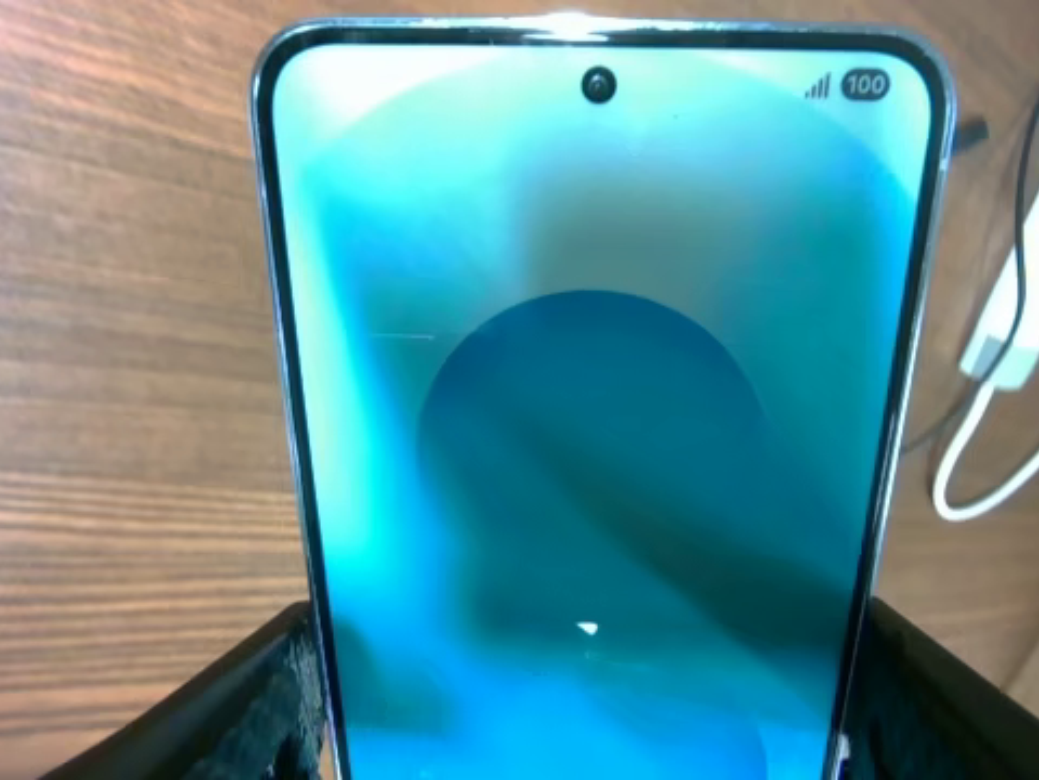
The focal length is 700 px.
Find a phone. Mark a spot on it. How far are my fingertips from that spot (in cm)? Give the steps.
Where the fingertips would meet: pixel (579, 640), depth ≈ 9.5 cm
Phone: pixel (600, 206), depth ≈ 7.2 cm
Forward = object depth - fingertip depth = 7.2 - 9.5 = -2.3 cm
Right of the fingertips ≈ 0.2 cm
Down from the fingertips ≈ -5.3 cm
Total distance = √(forward² + right² + down²) = √((-2.3)² + 0.2² + (-5.3)²) = 5.8 cm
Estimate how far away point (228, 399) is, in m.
0.255
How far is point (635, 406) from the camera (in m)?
0.079
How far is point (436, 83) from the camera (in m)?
0.069
